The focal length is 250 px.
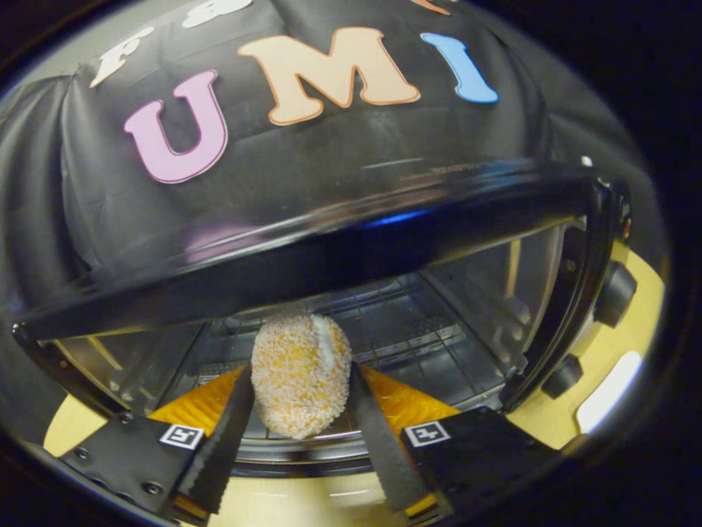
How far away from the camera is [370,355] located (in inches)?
8.31

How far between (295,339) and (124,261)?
0.735 meters

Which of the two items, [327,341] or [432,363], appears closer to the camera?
[327,341]

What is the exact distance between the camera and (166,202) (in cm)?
46.7

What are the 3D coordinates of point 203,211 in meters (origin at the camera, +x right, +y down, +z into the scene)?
(-0.334, -0.144, 0.491)

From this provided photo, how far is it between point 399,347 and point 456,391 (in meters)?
0.074

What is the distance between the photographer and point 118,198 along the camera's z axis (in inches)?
16.78

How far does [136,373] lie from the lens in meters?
0.098

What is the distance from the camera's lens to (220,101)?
377 millimetres

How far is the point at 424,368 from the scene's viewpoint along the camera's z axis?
0.618ft

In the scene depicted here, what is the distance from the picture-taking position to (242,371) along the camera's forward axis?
0.118 meters

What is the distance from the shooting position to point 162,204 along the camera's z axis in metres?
0.466

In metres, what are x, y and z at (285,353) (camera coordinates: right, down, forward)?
(-0.031, 0.051, 0.112)

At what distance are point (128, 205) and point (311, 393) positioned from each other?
706 mm

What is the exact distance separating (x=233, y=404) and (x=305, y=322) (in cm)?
6.2

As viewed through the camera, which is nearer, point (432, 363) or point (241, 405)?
point (241, 405)

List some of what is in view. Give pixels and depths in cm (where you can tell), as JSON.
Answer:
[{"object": "open toaster oven", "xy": [393, 246]}, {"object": "breaded food", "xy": [300, 372], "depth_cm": 10.4}]
